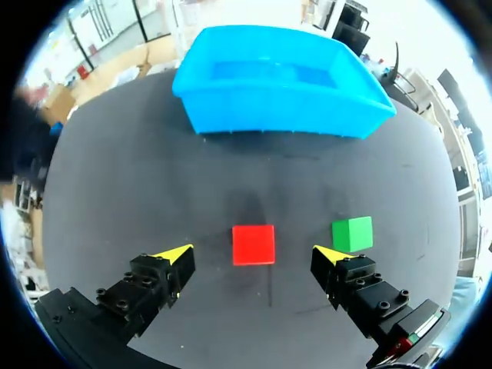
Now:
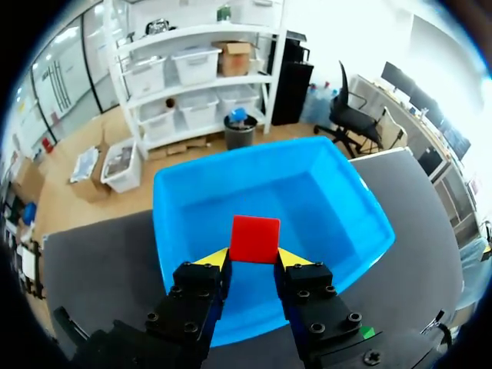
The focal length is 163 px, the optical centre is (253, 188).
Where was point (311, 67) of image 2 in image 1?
[368, 37]
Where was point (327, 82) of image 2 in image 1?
[382, 59]
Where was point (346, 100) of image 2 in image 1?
[394, 77]
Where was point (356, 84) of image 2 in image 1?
[410, 74]
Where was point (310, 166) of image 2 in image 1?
[330, 65]
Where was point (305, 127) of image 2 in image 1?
hidden
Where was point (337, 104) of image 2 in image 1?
[385, 79]
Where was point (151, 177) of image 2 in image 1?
hidden
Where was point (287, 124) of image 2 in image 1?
hidden
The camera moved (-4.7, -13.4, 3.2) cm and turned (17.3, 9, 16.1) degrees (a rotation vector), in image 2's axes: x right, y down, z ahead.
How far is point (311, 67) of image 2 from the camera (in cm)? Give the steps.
In image 1: (368, 37)
Lens distortion: too large to triangulate
Depth ≈ 106.6 cm
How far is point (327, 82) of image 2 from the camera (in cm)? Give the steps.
In image 1: (382, 59)
Lens distortion: too large to triangulate
Depth ≈ 151.3 cm
